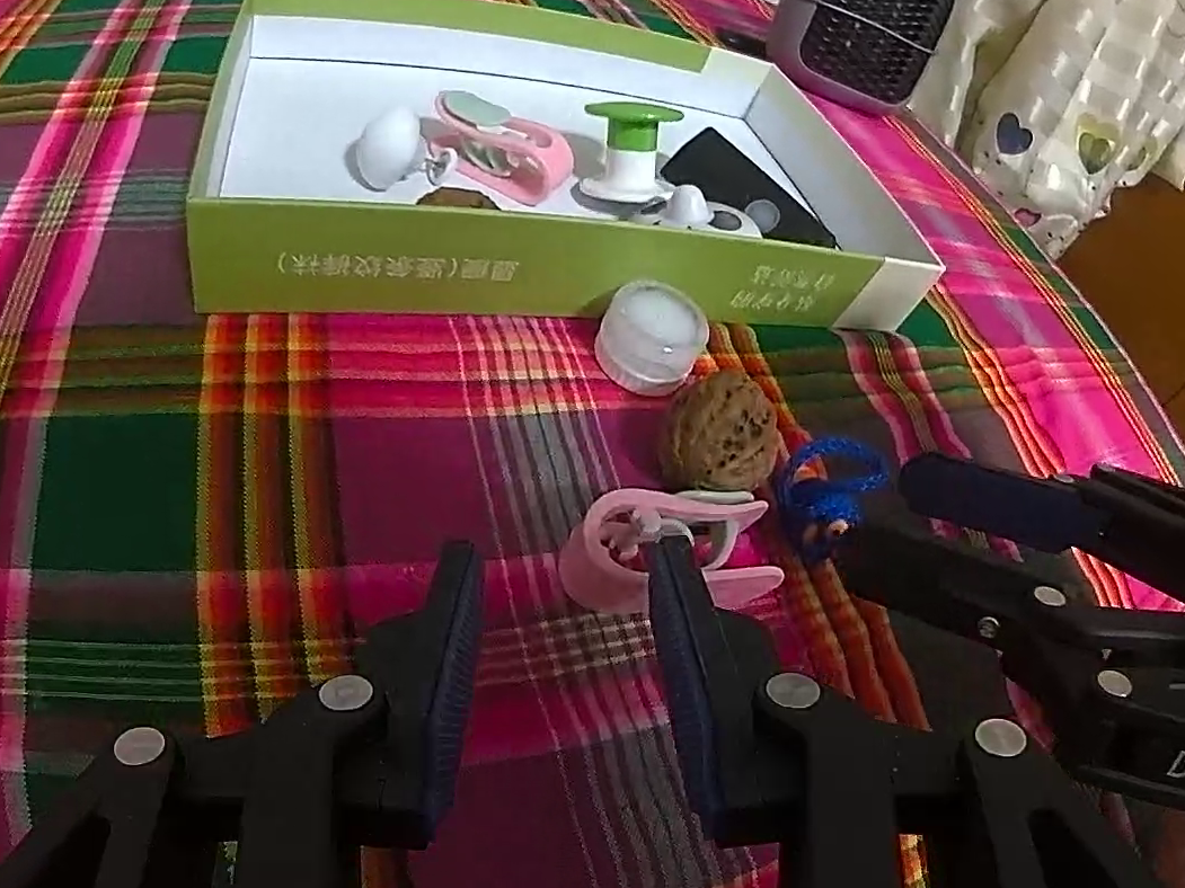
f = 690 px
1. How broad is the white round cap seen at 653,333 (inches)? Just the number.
1.1
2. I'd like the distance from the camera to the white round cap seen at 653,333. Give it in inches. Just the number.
6.9
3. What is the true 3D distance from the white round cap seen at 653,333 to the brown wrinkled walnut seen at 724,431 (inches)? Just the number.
1.4
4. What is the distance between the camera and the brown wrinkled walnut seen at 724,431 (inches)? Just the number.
6.0
